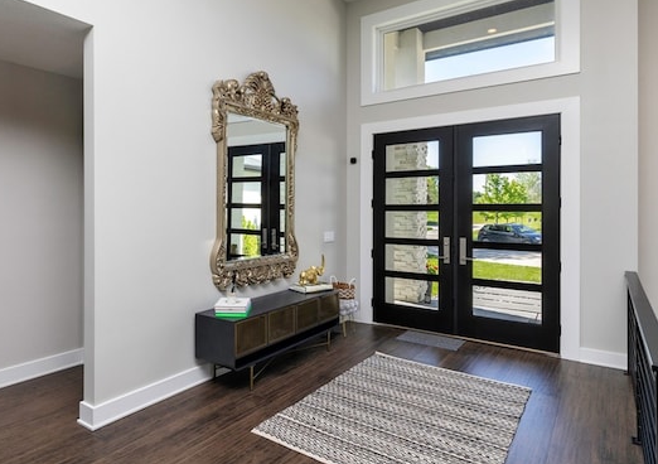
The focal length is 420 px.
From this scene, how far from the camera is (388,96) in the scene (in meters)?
5.05

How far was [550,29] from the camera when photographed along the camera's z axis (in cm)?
429

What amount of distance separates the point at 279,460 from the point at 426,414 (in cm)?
110

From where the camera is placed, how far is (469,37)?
4708 millimetres

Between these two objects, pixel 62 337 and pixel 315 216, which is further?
pixel 315 216

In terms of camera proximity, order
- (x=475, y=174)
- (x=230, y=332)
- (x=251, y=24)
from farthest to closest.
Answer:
(x=475, y=174) → (x=251, y=24) → (x=230, y=332)

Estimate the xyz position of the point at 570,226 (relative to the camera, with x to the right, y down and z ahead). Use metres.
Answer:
(2.28, -0.06, 4.09)

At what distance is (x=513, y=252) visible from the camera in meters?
4.34

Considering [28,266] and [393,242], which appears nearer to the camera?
[28,266]

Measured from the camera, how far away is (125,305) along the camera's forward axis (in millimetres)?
2777

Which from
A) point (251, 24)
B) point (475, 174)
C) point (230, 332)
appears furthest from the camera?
point (475, 174)

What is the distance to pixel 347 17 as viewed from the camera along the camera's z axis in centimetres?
537

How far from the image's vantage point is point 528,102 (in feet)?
14.0

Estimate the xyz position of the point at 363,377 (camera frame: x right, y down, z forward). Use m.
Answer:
(0.28, 1.21, 3.49)

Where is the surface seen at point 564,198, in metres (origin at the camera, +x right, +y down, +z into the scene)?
(2.23, -0.32, 4.10)

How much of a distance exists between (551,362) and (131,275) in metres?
3.75

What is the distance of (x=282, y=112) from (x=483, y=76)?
2.16 m

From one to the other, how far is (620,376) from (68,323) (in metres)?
4.85

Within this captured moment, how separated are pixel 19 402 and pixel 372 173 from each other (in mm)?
4093

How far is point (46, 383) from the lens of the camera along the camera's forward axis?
323cm

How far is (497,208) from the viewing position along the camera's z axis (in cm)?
440

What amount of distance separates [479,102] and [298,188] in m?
2.14

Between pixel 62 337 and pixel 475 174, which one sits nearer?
pixel 62 337
